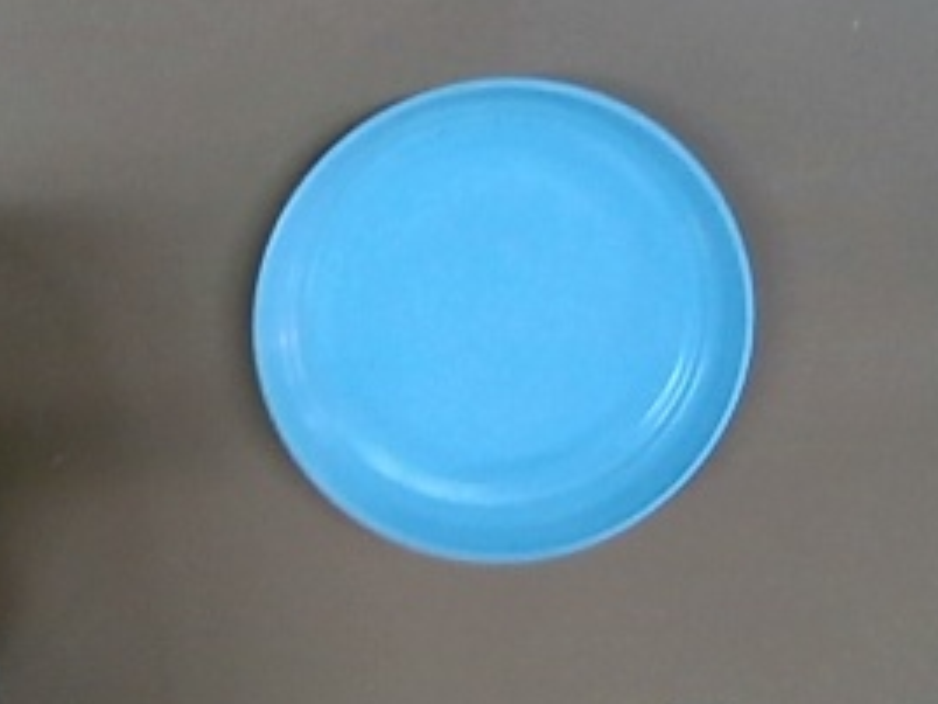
**Question:** Can the hand, opened 28 cm, get around the blue plate at [505, 278]? Reply YES or NO.
**Answer:** YES

